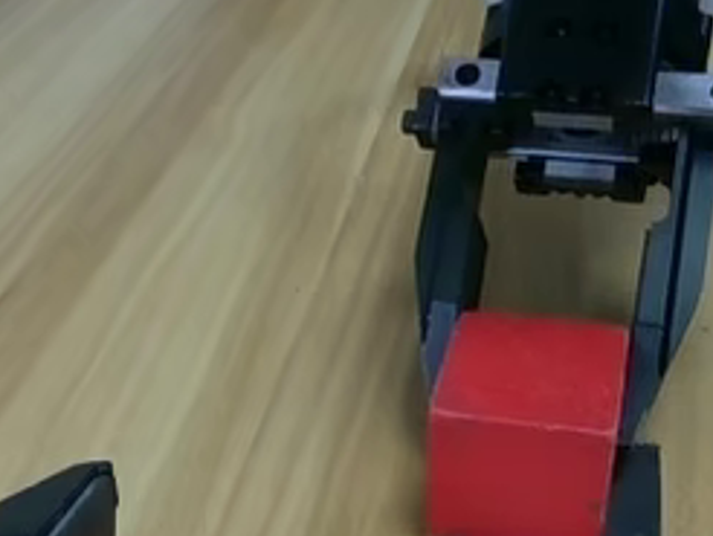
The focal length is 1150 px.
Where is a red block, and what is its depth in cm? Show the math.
Position in the image: (526, 398)
Edge pixels: (431, 423), (614, 448)
Apparent size = √((614 − 431)² + (448 − 423)²) = 185 px
True size ≈ 3.9 cm
Distance from the camera = focal length × true size ÷ apparent size = 1150 × 3.9 ÷ 185 = 24.2 cm
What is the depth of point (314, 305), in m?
0.363
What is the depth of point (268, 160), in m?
0.450
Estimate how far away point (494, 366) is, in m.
0.259
